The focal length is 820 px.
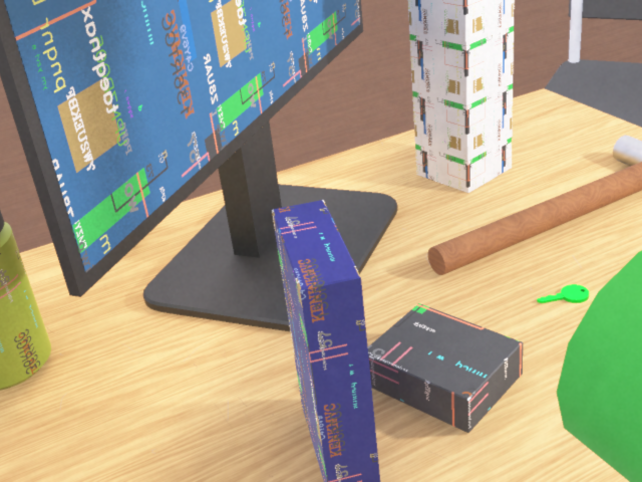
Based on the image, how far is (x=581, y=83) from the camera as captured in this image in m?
1.998

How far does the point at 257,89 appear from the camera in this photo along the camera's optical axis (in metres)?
0.657

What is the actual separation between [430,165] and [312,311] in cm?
43.9

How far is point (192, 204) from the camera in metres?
0.840

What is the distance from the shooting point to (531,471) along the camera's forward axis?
1.603ft

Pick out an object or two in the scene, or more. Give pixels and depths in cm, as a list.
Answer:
- hammer (566,205): 71.4 cm
- box (328,341): 42.5 cm
- key (568,294): 63.2 cm
- monitor (165,128): 54.0 cm

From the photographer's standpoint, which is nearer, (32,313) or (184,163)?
(184,163)

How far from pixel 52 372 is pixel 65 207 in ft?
0.698

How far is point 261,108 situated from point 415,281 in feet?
0.623

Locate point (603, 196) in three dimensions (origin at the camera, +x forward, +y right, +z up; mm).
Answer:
(730, 255, 40)

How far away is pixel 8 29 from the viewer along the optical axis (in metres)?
0.405

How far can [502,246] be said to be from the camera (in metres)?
0.690

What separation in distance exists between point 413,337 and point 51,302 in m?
0.328

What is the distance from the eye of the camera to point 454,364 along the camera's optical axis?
53.6 cm

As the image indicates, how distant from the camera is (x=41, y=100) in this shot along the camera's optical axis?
43.1 cm

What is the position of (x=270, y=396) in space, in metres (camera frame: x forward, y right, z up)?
(0.573, -0.035, -0.108)

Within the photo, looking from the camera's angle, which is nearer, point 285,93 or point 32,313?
point 32,313

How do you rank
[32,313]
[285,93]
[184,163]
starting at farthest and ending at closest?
[285,93]
[32,313]
[184,163]
